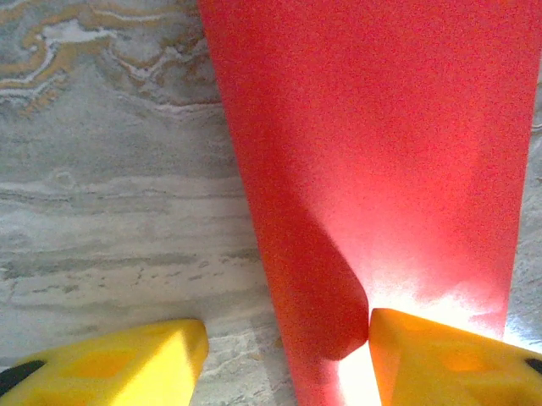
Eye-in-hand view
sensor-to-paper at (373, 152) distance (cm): 8
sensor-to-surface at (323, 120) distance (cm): 8
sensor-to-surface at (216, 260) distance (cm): 8
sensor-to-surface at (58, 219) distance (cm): 7
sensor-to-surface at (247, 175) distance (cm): 8
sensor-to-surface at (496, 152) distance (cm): 10
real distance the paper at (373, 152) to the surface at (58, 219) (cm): 7
